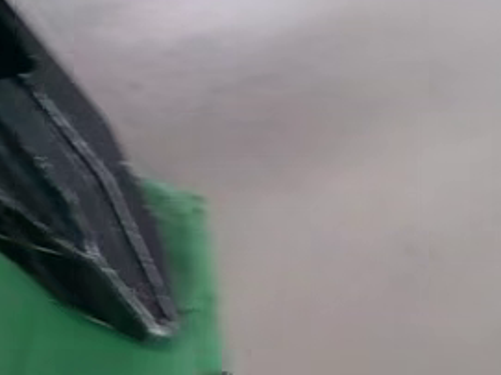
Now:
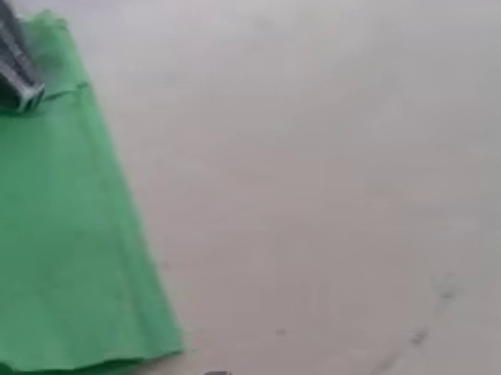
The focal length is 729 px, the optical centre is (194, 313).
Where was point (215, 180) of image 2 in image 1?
out of view
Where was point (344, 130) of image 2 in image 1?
out of view
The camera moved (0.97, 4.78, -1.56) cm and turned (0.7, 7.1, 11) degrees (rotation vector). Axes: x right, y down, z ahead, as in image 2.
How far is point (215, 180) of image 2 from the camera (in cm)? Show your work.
In image 1: out of view, so can't triangulate
Depth by eye ≈ 14.4 cm
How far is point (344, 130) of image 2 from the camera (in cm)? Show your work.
In image 1: out of view, so can't triangulate
Depth by eye ≈ 14.9 cm
